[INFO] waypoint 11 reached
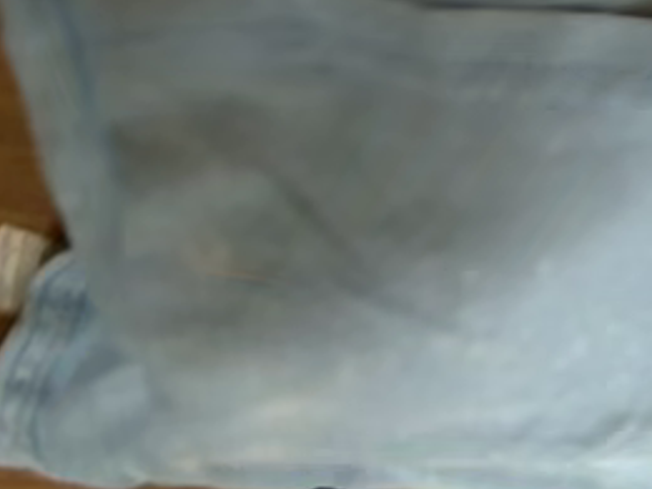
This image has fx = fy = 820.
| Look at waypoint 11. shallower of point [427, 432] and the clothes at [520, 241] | The clothes at [520, 241]. |
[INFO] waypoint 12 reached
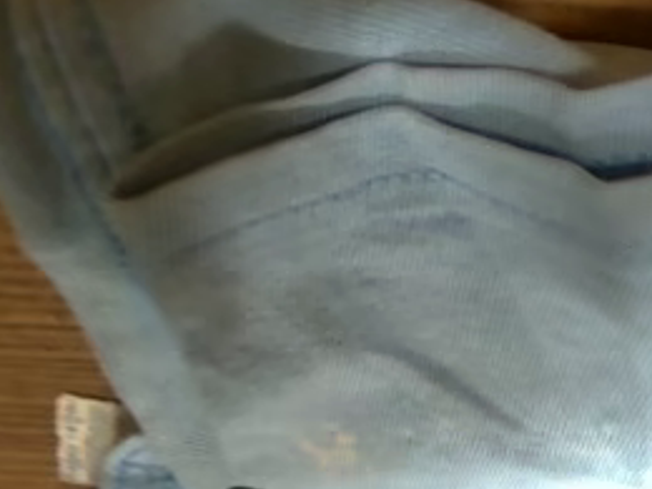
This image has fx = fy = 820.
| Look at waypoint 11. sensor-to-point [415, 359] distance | 8 in. |
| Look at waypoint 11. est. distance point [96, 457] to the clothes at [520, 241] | 5 in. |
